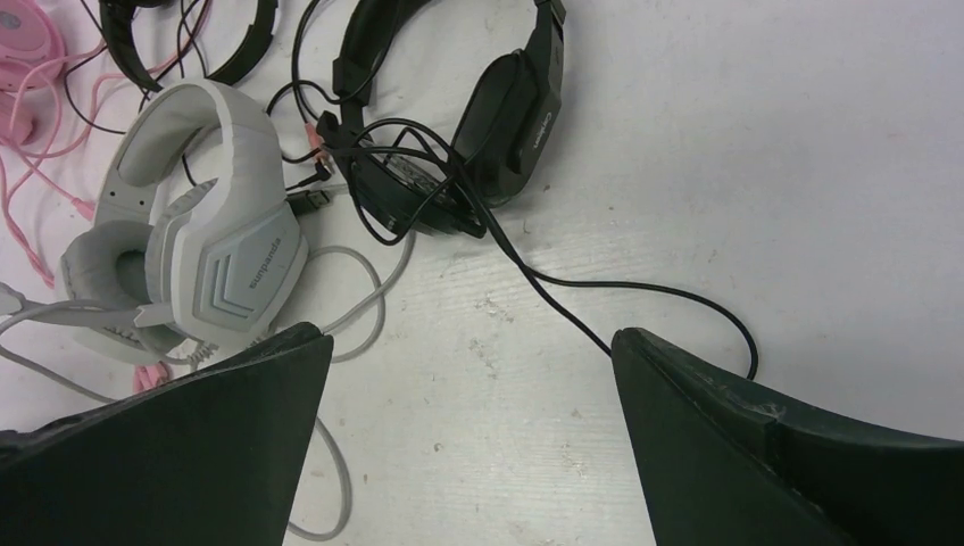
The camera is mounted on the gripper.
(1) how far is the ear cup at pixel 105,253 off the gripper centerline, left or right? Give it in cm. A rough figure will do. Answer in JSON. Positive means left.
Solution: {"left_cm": 26}
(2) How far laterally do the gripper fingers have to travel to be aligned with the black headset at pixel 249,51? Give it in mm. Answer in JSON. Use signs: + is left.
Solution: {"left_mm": 182}
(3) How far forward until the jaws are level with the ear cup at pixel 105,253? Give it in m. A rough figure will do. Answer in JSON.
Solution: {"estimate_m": 0.15}
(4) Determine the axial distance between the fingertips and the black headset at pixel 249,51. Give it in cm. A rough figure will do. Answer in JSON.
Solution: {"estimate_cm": 31}
